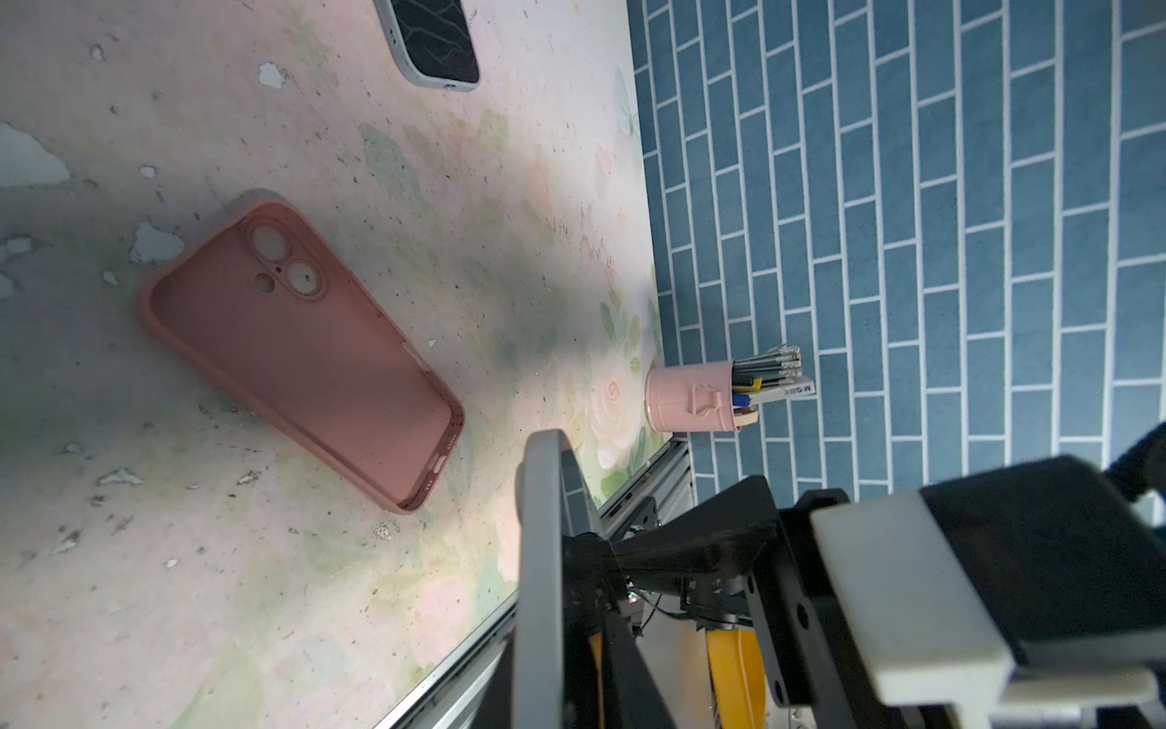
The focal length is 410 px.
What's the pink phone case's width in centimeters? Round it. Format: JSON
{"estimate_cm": 8}
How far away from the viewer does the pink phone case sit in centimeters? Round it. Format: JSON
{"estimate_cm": 19}
